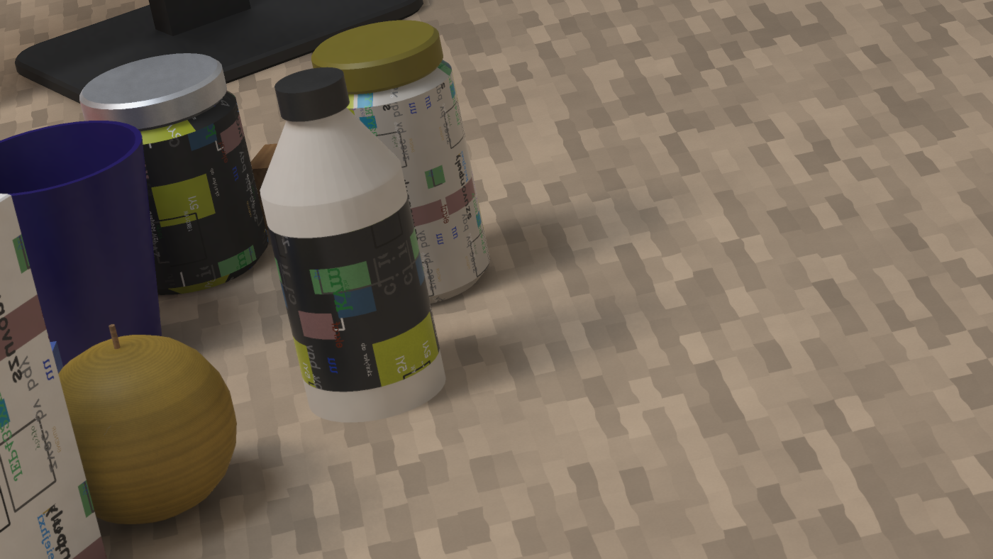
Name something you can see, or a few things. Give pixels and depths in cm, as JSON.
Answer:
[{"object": "cup", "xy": [85, 229], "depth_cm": 138.1}]

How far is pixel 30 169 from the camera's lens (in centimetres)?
144.9

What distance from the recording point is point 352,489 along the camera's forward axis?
4.147 feet

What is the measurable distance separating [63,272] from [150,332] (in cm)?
6.0

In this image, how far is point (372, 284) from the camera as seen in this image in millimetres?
1300

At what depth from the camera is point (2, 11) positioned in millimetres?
2024

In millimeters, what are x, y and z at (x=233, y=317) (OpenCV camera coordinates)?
(-126, 18, 1460)

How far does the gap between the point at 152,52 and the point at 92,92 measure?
1.179ft

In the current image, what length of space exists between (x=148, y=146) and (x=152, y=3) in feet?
1.40

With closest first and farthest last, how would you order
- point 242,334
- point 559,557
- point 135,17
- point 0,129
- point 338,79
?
1. point 559,557
2. point 338,79
3. point 242,334
4. point 0,129
5. point 135,17

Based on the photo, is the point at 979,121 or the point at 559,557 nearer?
the point at 559,557

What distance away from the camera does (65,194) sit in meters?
1.37

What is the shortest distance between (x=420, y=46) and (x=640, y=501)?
283 millimetres

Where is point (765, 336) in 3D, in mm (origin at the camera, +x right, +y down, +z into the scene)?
(117, 25, 1328)

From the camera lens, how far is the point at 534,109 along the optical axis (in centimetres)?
165.3

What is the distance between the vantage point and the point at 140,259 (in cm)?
141.0

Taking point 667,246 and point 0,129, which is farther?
point 0,129

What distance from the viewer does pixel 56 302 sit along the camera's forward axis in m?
1.40
